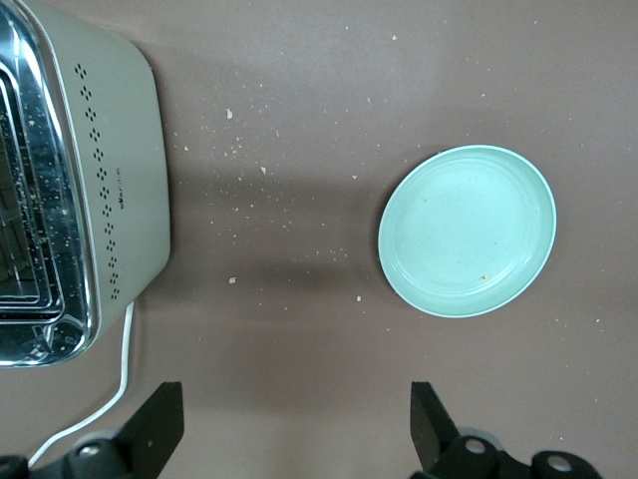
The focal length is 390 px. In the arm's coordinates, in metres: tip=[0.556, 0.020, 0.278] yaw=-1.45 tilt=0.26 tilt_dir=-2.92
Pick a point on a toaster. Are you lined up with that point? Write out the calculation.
Toaster: pixel (85, 235)
Where the gripper would land: (306, 213)
Offset right in the image ≈ -0.142 m
Offset up in the image ≈ 0.037 m, ignoring height (the point only appears below the landing spot because of the viewpoint)
Image right, in the arm's axes = (cos(yaw), sin(yaw)) = (cos(-1.45), sin(-1.45)) = (0.121, -0.993)
Image up, in the arm's axes = (-sin(yaw), cos(yaw)) = (0.993, 0.121)
Move = offset right × image right + offset up × image up = -0.142 × (0.121, -0.993) + 0.037 × (0.993, 0.121) = (0.020, 0.145) m
New position = tip + move = (0.556, 0.020) + (0.020, 0.145) = (0.576, 0.165) m
Length of the move = √(0.020² + 0.145²) = 0.146 m
Lined up (within 0.02 m)? 0.146 ≥ 0.02, so no
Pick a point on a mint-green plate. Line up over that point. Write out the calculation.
Mint-green plate: pixel (469, 227)
Where the gripper would land: (306, 213)
Offset right in the image ≈ 0.186 m
Offset up in the image ≈ -0.020 m
Image right, in the arm's axes = (cos(yaw), sin(yaw)) = (cos(-1.45), sin(-1.45)) = (0.121, -0.993)
Image up, in the arm's axes = (-sin(yaw), cos(yaw)) = (0.993, 0.121)
Move = offset right × image right + offset up × image up = 0.186 × (0.121, -0.993) + (-0.020) × (0.993, 0.121) = (0.003, -0.187) m
New position = tip + move = (0.556, 0.020) + (0.003, -0.187) = (0.559, -0.167) m
Length of the move = √(0.003² + (-0.187)²) = 0.187 m
Lined up before the move (within 0.02 m)? 0.187 ≥ 0.02, so no
